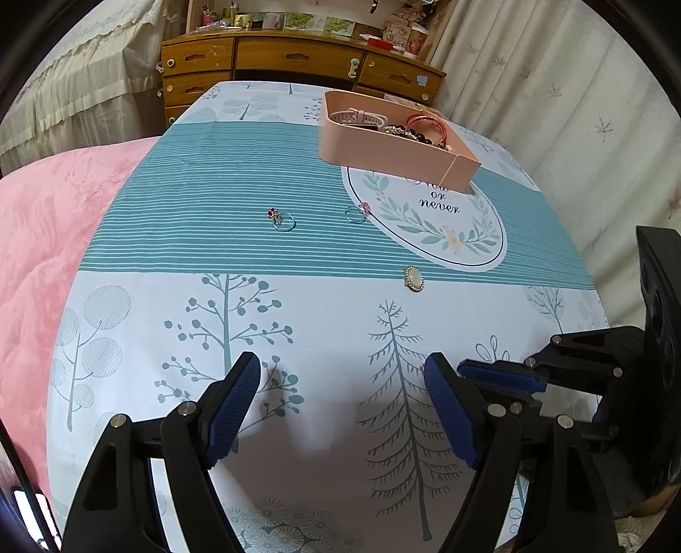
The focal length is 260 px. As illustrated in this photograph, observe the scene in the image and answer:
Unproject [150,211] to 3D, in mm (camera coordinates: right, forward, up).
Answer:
(-157, 169, 65)

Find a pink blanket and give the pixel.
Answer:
(55, 238)

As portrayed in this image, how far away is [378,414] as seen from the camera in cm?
13.6

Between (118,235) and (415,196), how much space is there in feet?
0.910

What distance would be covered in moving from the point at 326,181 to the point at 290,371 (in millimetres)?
172

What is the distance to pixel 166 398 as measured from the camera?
4.39 inches

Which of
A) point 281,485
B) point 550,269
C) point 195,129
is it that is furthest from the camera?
point 550,269

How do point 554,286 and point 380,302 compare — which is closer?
point 380,302

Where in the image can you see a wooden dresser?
[298,60]

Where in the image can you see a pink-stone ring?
[356, 213]

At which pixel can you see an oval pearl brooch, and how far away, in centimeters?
(414,279), 18.6 centimeters

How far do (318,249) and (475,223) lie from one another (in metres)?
0.186

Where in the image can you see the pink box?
[396,149]

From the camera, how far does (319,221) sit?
0.199m

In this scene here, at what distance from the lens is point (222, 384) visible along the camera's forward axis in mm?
87

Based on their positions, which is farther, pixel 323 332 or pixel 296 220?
pixel 296 220

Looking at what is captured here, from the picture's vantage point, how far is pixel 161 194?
18.1 cm

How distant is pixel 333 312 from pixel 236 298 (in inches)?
2.39

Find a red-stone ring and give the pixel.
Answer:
(281, 219)

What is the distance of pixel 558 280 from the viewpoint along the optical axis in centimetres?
25.5

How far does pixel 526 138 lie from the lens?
49.5 centimetres

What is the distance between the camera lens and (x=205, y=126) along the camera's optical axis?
247 millimetres

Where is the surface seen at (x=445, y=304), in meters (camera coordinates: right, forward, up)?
(0.081, 0.187, -0.012)
